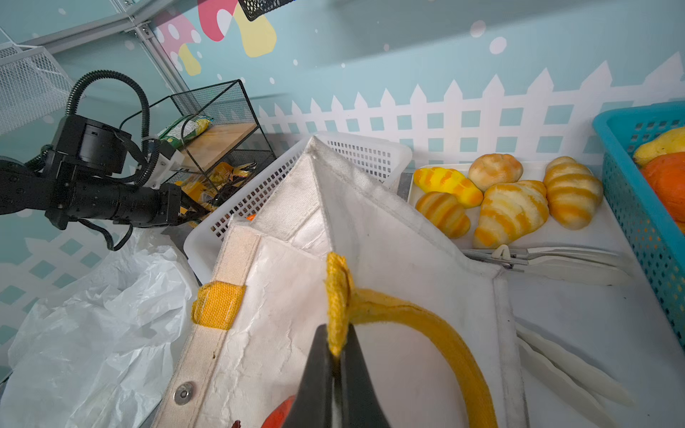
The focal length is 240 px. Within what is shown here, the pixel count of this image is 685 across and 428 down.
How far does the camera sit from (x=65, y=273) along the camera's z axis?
577 millimetres

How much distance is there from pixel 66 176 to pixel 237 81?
298mm

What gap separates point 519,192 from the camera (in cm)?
34.0

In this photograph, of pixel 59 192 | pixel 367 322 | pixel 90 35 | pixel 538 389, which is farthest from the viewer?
pixel 90 35

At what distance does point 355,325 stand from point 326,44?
500 millimetres

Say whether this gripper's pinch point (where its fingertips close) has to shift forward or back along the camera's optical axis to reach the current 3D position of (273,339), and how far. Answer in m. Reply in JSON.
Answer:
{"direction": "forward", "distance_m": 0.156}

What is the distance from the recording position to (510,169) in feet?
1.253

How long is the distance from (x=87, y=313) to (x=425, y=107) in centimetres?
68.6

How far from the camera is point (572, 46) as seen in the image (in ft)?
1.047

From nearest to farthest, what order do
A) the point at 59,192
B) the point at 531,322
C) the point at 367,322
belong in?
the point at 367,322 < the point at 531,322 < the point at 59,192

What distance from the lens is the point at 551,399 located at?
0.229 m

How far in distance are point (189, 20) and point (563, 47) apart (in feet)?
2.418

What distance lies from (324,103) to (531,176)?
0.424 metres

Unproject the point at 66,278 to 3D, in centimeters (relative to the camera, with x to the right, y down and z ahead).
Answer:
(-65.3, 16.8, 57.8)

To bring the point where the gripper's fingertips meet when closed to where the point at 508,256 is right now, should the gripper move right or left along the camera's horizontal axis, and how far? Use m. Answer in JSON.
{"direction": "right", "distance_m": 0.214}

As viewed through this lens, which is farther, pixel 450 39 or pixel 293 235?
pixel 450 39

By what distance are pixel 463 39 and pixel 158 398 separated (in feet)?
2.185

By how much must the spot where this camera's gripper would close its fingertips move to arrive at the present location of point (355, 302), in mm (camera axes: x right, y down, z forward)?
(8, -14, 2)

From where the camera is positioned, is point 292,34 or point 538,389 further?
point 292,34

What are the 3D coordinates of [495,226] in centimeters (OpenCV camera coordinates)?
(22.2, 2.8, 33.4)

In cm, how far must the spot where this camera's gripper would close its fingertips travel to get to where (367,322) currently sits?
1.9

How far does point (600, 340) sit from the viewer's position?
24.7 cm

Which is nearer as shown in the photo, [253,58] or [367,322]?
[367,322]

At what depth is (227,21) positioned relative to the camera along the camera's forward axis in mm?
531

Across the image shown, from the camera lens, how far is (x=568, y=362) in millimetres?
223

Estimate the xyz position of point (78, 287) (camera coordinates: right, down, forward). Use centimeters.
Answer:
(-55.5, 16.7, 51.4)

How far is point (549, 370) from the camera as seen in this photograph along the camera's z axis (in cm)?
22.3
